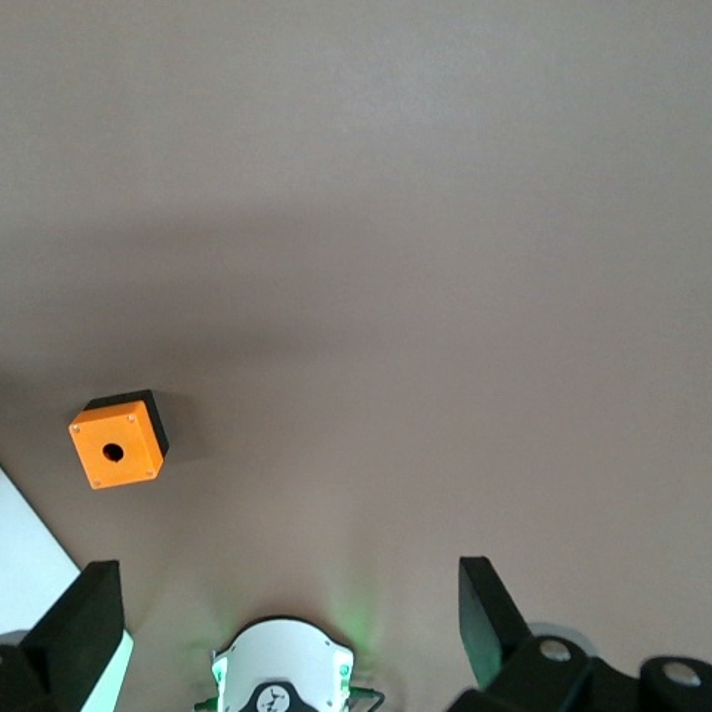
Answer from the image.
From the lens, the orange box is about 23.1 inches away.
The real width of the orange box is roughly 3.5 inches.
